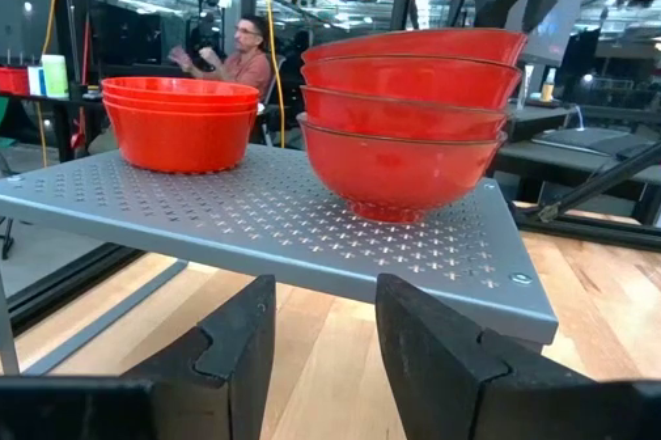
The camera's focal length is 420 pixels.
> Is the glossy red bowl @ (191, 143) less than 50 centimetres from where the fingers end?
yes
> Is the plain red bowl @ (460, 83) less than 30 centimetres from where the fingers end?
yes
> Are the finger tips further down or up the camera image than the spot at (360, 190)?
down
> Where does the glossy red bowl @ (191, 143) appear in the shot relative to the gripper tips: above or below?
above
